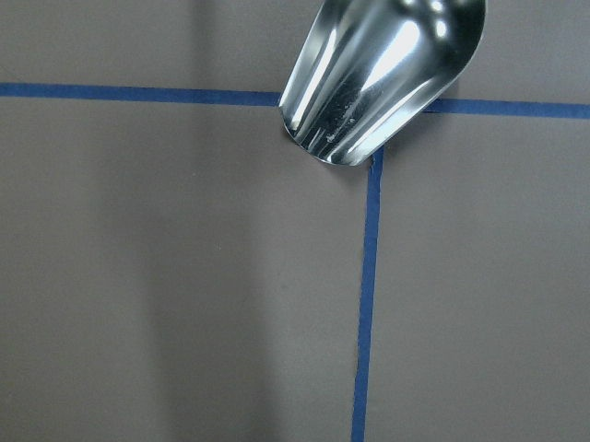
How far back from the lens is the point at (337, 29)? 27.5 cm
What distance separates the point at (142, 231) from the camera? 32.1 cm
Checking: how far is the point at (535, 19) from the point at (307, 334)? 27.8 cm
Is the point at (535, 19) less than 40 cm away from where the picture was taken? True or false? true
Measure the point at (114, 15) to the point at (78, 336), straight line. 24.3 cm
